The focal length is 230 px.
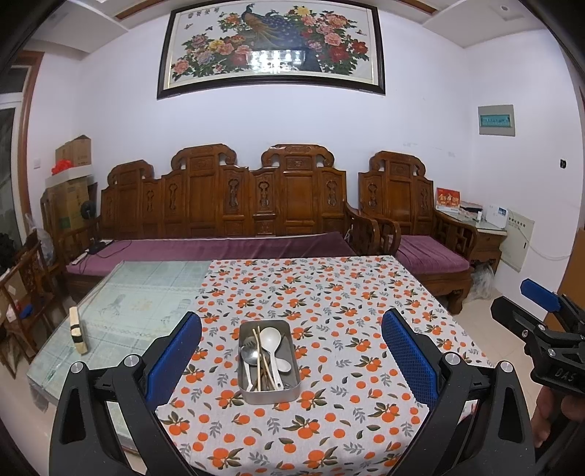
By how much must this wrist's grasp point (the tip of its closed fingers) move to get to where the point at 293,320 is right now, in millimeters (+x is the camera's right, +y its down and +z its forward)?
(5, 169, 489)

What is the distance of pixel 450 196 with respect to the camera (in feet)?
5.234

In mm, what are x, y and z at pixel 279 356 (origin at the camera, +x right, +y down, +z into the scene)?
(-30, 255, 491)

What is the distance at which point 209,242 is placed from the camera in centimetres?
144.3

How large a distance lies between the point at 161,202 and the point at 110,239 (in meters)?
0.643

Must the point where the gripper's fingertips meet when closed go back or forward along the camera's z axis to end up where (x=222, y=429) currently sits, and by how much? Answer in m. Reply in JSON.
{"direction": "forward", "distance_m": 0.176}

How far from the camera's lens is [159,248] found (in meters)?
1.356

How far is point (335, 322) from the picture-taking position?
611 mm

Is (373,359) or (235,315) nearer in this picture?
(373,359)

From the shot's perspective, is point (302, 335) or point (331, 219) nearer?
point (302, 335)

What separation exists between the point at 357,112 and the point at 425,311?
1490 millimetres

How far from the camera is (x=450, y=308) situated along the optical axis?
4.274 ft

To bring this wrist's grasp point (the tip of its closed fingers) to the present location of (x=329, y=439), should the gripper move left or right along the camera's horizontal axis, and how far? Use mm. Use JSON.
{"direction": "right", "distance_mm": 68}

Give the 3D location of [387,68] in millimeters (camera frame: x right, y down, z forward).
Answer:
(790, -1490, 1284)

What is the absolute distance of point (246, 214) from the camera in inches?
61.87

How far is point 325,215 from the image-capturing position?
160.4 centimetres

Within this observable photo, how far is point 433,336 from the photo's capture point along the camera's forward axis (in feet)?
1.708

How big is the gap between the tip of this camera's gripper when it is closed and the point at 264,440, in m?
0.353

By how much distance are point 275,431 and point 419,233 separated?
1.780m

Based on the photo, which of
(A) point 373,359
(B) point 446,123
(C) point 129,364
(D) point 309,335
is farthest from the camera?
(B) point 446,123

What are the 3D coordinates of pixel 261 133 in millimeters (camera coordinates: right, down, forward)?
(-222, -842, 1471)

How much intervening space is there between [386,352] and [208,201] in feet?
4.869

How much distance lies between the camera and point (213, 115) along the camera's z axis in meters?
1.390

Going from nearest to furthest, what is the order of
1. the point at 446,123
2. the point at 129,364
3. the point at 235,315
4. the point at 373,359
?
1. the point at 129,364
2. the point at 373,359
3. the point at 235,315
4. the point at 446,123

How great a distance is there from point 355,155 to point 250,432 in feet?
5.660

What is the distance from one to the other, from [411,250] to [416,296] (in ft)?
2.177
